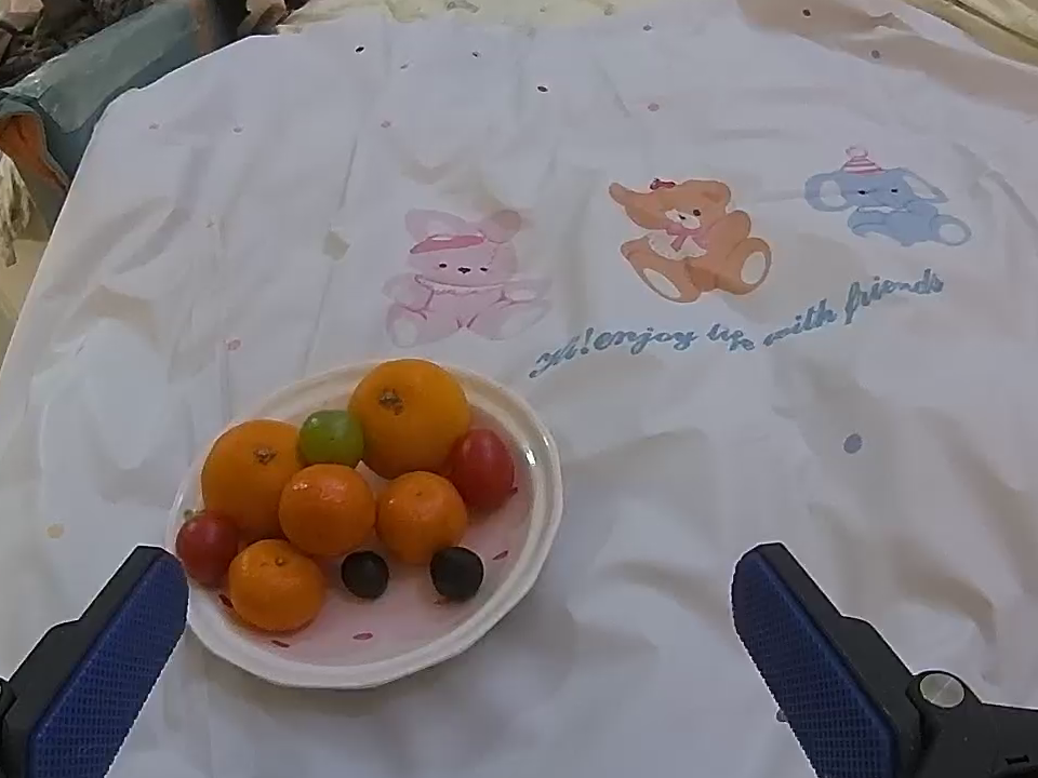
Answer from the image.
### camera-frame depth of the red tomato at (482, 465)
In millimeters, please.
311 millimeters

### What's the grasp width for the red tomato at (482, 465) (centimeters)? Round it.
3 centimeters

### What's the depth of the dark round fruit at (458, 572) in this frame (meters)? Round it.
0.28 meters

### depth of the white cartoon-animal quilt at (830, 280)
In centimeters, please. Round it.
36 centimeters

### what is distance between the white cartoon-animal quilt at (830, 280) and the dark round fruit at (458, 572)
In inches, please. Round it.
11 inches

